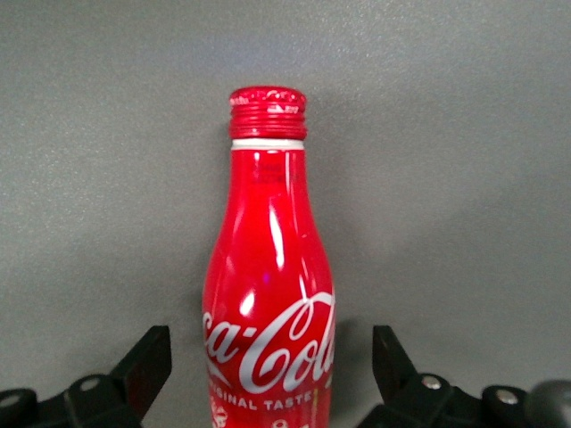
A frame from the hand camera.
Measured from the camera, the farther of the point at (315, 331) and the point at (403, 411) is the point at (315, 331).
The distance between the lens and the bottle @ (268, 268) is 4.4 inches.
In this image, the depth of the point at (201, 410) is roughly 6.7 inches.
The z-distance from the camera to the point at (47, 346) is 6.3 inches.
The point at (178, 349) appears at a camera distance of 6.4 inches.
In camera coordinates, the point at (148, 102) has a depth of 5.7 inches.
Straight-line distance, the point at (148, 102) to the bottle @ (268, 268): 3.5 inches.
